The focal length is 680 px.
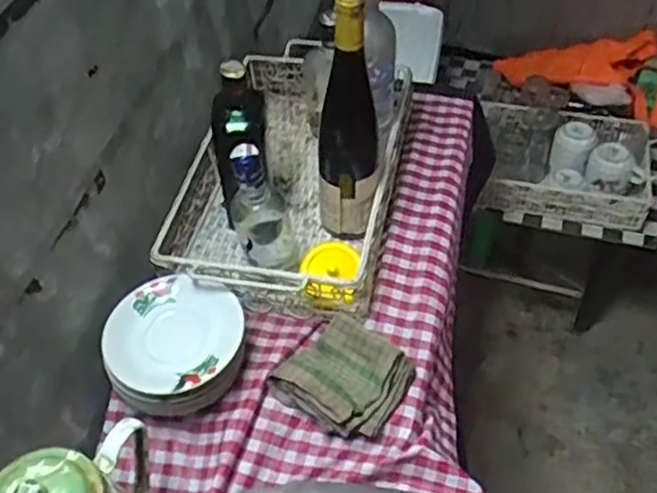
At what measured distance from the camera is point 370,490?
69.5 cm

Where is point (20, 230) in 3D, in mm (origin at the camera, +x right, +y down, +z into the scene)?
(-273, -14, 602)

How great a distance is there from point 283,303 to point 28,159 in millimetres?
333

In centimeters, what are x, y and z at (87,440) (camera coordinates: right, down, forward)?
(-26.2, 21.2, 74.1)

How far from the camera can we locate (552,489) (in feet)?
4.81

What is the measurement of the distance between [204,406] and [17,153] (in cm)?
32.4

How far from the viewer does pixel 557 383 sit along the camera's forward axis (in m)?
1.66

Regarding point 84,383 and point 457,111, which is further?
point 457,111

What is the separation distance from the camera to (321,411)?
707 mm

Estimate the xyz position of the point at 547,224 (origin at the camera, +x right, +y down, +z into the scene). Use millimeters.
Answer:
(448, -45, 1388)

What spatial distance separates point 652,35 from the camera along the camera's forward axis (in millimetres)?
1596

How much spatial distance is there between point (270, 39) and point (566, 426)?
1092mm

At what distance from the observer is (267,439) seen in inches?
28.62

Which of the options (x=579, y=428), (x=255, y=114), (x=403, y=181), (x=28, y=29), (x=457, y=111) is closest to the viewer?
(x=28, y=29)

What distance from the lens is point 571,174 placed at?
138.1 centimetres

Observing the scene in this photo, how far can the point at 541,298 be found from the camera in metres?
1.71

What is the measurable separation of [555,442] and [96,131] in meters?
1.27

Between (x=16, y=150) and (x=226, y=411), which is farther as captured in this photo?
(x=226, y=411)

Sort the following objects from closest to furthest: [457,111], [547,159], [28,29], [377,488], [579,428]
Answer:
[28,29]
[377,488]
[457,111]
[547,159]
[579,428]

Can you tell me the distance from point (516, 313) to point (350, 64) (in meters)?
1.18

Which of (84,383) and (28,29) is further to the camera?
(84,383)

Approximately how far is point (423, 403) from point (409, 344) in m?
0.07

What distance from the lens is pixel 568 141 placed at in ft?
4.47
